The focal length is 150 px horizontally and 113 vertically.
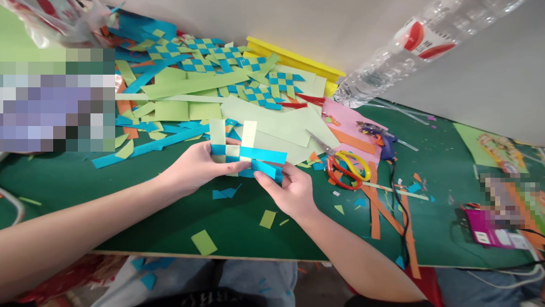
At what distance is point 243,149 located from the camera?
198 mm

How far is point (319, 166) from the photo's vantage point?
1.013 ft

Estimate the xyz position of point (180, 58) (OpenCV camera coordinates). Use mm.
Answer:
(-195, -264, 305)

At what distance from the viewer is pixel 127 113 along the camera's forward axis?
245 mm

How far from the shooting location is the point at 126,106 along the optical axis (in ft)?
0.819

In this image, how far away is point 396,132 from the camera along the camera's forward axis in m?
0.447

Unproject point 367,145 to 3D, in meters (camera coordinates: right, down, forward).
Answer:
(0.243, -0.027, 0.385)

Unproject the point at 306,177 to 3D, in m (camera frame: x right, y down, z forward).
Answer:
(0.045, 0.043, 0.197)

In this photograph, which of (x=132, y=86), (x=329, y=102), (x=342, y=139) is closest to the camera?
(x=132, y=86)

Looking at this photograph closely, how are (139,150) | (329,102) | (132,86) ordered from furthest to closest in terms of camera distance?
(329,102), (132,86), (139,150)

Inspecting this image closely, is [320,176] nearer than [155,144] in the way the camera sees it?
No

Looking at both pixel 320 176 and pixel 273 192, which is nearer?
pixel 273 192

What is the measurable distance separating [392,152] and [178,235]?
48.6 centimetres

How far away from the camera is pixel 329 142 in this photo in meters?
0.344

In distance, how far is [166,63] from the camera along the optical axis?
290 mm

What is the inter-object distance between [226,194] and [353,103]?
1.471ft

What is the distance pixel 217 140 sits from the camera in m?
0.192

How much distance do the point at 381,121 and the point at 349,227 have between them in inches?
15.74

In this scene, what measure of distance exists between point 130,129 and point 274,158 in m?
0.253

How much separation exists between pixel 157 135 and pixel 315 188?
0.315 m

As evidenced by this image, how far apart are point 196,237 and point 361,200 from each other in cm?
31.4

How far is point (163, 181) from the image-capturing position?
156mm
